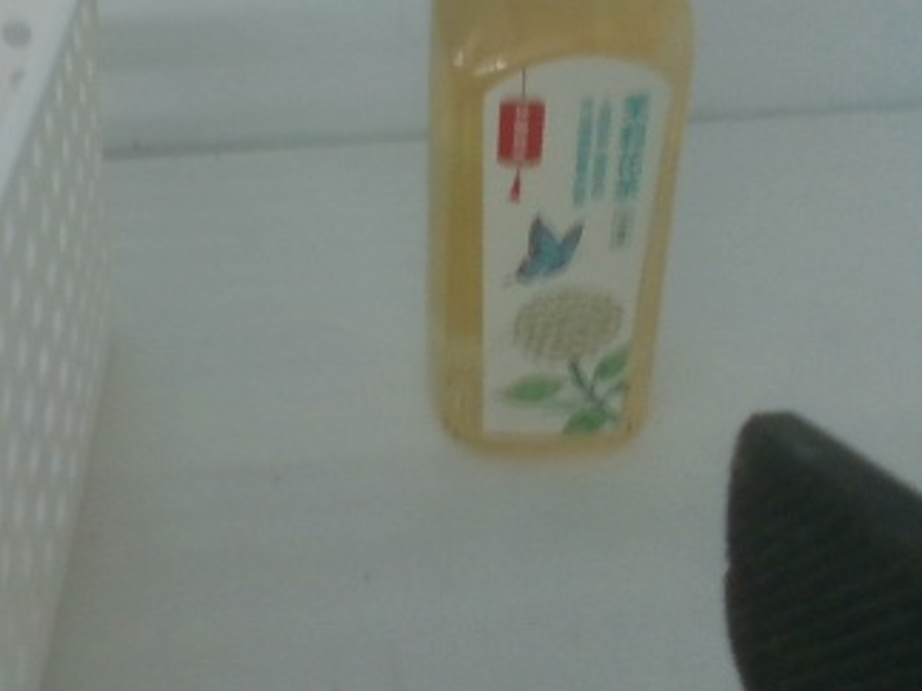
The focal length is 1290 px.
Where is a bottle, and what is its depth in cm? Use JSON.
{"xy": [563, 21], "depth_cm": 29.2}
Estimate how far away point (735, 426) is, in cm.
38.0
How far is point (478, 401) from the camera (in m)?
0.354
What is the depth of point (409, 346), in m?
0.418
